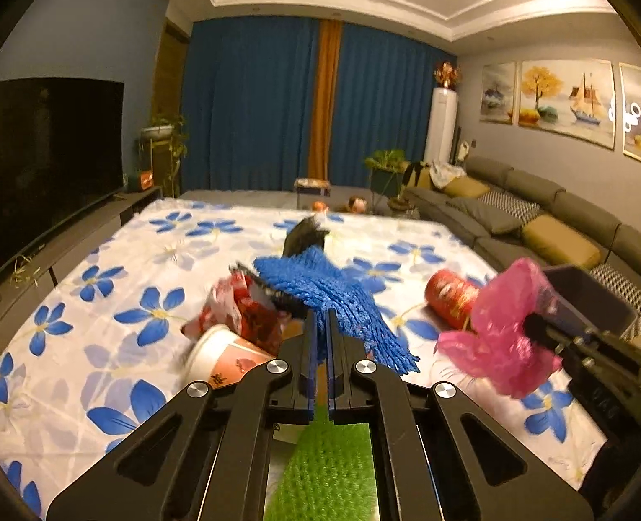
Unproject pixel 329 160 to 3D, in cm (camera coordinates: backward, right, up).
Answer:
(-312.9, 11.6, 129.4)

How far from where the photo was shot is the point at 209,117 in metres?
2.63

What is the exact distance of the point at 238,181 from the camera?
3.10 meters

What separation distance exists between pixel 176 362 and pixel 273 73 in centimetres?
332.5

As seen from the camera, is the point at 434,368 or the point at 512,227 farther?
the point at 512,227

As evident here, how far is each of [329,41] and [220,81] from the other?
4.796 feet

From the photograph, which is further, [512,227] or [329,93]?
[329,93]

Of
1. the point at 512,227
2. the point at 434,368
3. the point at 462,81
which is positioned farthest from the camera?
the point at 462,81

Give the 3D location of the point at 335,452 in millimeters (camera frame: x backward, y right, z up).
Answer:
(-130, 10, -123)

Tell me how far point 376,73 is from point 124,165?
305.2cm

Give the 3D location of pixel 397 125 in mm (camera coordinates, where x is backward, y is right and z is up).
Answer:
(-2970, 1036, 1796)

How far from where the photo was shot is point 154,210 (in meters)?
0.53

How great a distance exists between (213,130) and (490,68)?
3590mm

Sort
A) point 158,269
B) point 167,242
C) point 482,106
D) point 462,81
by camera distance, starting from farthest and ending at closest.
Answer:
point 462,81 > point 482,106 > point 167,242 > point 158,269

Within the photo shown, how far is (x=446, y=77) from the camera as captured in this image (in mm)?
2409

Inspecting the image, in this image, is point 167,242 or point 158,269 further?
point 167,242

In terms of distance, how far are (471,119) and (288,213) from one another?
129.37 inches

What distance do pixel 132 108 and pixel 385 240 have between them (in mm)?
2410

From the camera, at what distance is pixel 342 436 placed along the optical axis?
0.14 metres

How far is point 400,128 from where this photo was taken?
9.793ft

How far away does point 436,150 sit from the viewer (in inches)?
112.65

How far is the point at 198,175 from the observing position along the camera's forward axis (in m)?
2.97

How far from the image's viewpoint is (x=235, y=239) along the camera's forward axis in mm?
436
